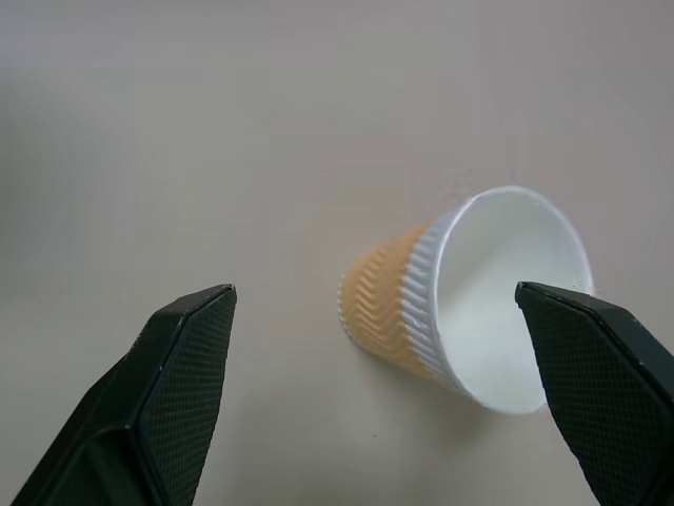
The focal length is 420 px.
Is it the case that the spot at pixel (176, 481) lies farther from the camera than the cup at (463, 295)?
No.
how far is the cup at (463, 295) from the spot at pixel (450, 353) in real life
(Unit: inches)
2.5
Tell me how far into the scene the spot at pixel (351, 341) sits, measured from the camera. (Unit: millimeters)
208
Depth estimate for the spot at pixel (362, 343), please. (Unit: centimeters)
19.7
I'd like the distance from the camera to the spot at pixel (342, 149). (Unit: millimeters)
216
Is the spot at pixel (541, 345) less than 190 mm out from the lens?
Yes.
